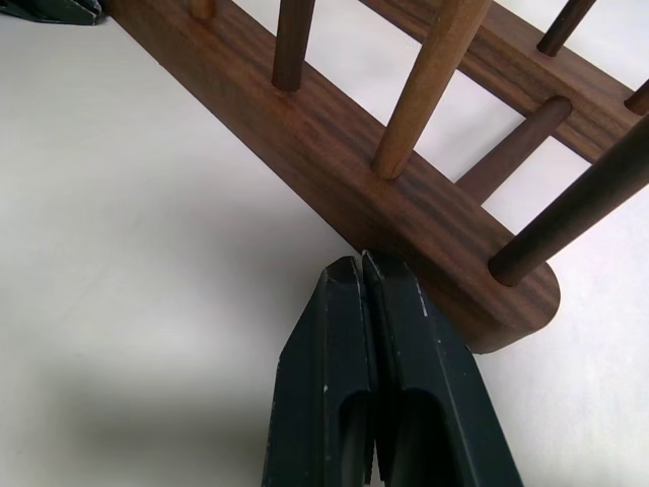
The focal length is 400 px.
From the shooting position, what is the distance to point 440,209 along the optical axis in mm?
98

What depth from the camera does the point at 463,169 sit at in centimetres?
13.6

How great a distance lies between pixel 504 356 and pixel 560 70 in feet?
0.400

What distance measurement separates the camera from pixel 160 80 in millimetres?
132

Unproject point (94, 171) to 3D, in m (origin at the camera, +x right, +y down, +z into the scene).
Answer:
(-0.063, -0.020, 0.111)

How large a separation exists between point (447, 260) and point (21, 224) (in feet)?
0.343

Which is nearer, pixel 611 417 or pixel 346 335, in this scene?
pixel 346 335

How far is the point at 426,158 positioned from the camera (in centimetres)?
13.5

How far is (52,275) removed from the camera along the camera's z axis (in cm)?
9.4

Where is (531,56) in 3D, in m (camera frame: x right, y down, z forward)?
(0.085, -0.074, 0.157)

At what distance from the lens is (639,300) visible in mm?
119

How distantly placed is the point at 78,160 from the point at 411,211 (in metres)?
0.093

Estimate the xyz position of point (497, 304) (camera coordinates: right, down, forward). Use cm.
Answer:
(4.0, 1.4, 8.9)

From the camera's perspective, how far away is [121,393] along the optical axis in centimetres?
8.5

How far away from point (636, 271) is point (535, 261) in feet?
0.221

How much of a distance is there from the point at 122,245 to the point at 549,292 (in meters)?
0.105

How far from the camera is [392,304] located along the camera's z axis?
69 millimetres

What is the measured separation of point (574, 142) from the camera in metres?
0.160

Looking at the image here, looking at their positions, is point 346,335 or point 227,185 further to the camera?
point 227,185

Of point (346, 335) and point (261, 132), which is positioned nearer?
point (346, 335)

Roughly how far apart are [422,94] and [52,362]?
97 mm
